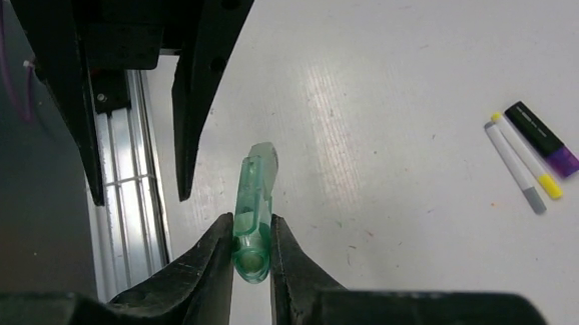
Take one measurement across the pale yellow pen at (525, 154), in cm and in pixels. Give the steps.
Actual size ≈ 12.2 cm
Endpoints: (494, 114), (559, 197)
Apparent size = √((559 - 494)² + (197 - 114)²) = 105 px
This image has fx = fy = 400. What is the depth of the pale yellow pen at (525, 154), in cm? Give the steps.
Distance from the camera = focal length · actual size / apparent size = 400 · 12.2 / 105 = 46.5 cm
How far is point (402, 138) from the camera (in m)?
0.502
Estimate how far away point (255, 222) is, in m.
0.145
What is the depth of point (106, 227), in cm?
51.7
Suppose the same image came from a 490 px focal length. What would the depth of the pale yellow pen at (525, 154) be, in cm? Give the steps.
Distance from the camera = focal length · actual size / apparent size = 490 · 12.2 / 105 = 56.9 cm
